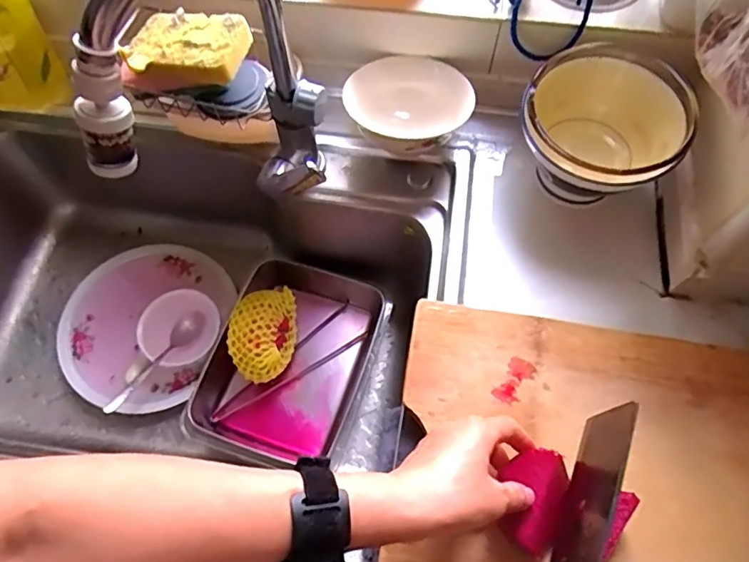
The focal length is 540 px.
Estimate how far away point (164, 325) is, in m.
0.71
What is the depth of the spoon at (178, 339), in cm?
69.9
